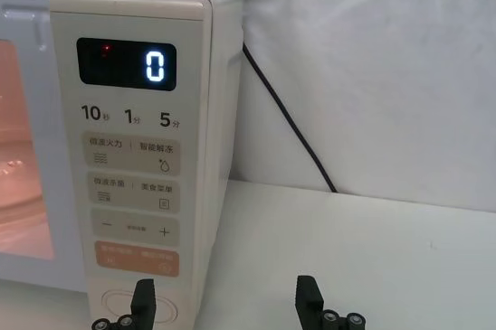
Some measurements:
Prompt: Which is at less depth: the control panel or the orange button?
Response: The control panel.

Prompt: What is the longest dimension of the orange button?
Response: 59 millimetres.

